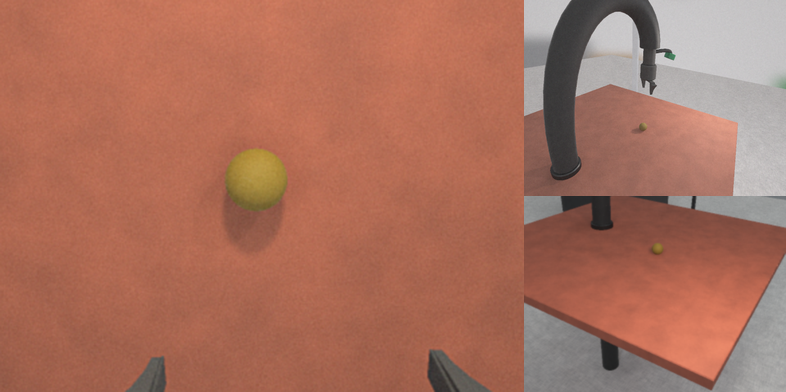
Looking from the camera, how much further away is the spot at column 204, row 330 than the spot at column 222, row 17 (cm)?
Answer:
7.1 cm.
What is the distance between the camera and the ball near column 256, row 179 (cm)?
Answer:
31.5 cm.
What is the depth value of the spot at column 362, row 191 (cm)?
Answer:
35.8 cm.
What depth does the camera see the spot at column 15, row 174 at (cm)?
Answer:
35.2 cm.
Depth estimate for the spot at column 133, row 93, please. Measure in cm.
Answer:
33.6 cm.
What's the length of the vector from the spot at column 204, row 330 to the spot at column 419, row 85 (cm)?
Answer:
22.5 cm.
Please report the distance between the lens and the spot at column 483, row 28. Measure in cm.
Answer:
32.5 cm.
